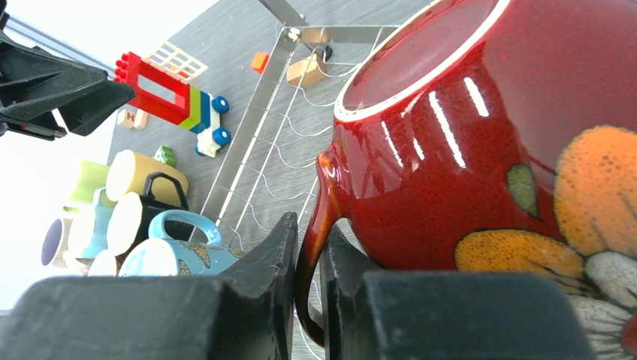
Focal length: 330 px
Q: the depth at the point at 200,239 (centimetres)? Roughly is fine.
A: 40 centimetres, roughly.
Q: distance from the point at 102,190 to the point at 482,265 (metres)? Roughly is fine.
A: I'd say 0.59 metres.
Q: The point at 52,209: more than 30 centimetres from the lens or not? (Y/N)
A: Y
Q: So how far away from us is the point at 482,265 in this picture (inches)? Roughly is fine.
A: Around 3 inches.
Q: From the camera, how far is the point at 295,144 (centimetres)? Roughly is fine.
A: That's 44 centimetres.
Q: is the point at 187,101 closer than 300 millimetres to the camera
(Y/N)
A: N
